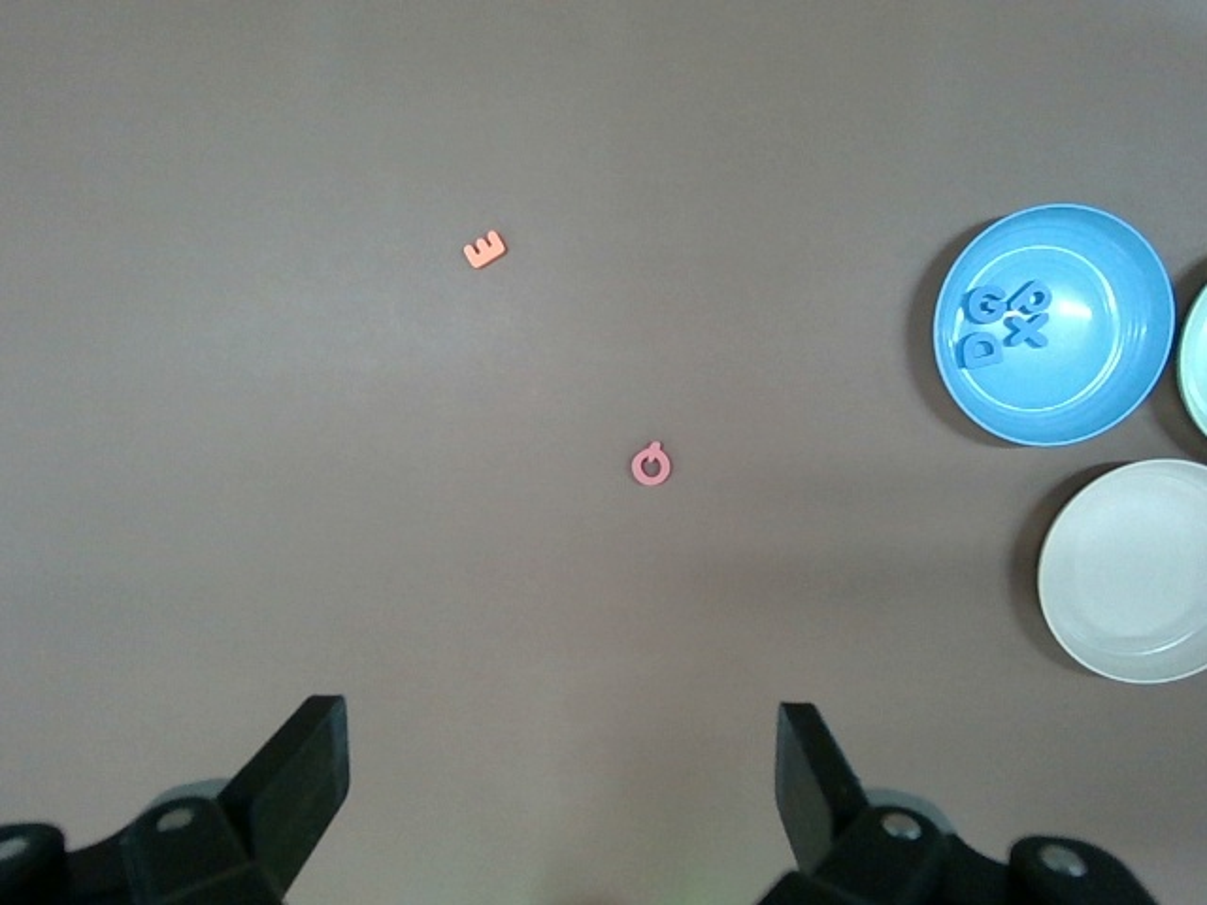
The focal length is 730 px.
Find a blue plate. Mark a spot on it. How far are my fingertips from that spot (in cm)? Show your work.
Where the fingertips would meet: at (563, 736), depth ≈ 16.4 cm
Blue plate: at (1053, 319), depth ≈ 62.0 cm
Forward = object depth - fingertip depth = 62.0 - 16.4 = 45.6 cm
Right of the fingertips ≈ 39.0 cm
Down from the fingertips ≈ -18.3 cm
Straight-line distance = √(forward² + right² + down²) = √(45.6² + 39.0² + (-18.3)²) = 62.7 cm
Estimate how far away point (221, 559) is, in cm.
66.0
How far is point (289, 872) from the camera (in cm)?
12.1
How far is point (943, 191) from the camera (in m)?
0.615
